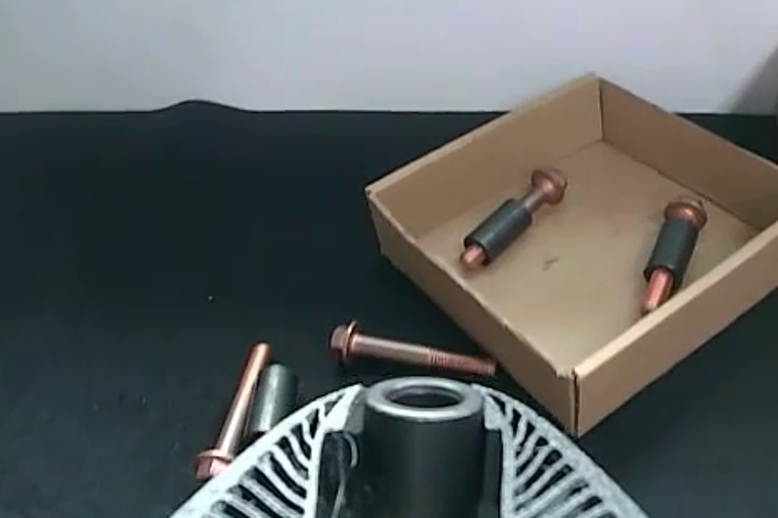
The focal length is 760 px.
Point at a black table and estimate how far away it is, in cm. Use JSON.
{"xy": [62, 265], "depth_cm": 42.7}
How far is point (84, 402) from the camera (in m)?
0.351
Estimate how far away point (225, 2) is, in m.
0.463
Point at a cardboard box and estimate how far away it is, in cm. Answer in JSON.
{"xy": [710, 308], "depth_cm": 30.9}
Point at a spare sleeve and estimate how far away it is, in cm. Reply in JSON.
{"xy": [270, 398], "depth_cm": 31.4}
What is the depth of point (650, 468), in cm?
29.0
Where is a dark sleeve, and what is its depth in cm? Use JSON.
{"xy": [420, 513], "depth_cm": 11.8}
